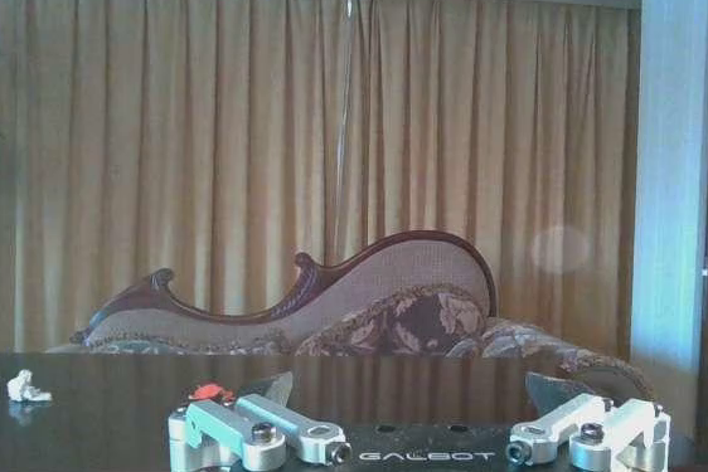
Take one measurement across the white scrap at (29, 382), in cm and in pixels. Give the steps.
Real span ≈ 3.7 cm
Edge pixels: (29, 370), (29, 402)
Span in pixels = 402 − 370 = 32 px
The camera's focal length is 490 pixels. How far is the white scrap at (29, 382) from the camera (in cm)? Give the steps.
Depth = focal length × real span / span in pixels = 490 × 3.7 / 32 = 56.7 cm
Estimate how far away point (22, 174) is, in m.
2.38
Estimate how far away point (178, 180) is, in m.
2.46
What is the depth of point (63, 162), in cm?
240.4
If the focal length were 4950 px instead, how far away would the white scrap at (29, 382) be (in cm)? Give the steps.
Depth = focal length × real span / span in pixels = 4950 × 3.7 / 32 = 572.3 cm
